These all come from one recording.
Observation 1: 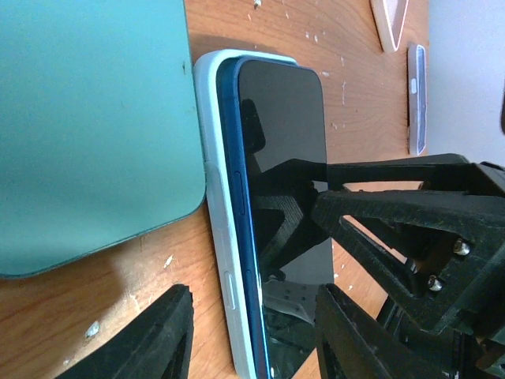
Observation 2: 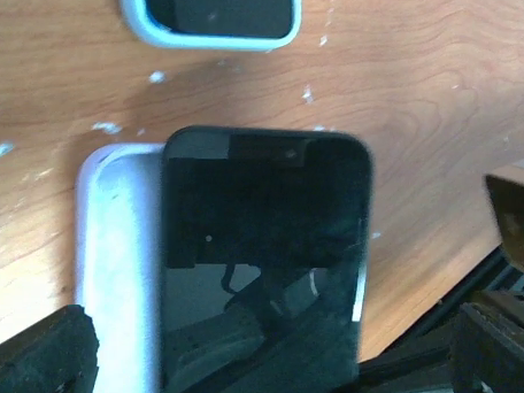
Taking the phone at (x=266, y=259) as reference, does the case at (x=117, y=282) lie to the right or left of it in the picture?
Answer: left
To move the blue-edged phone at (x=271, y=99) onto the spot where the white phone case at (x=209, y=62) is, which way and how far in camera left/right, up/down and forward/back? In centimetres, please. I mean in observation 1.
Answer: 2 to the left; 1 up; 2 back
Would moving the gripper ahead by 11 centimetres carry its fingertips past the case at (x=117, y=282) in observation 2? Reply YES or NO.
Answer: YES
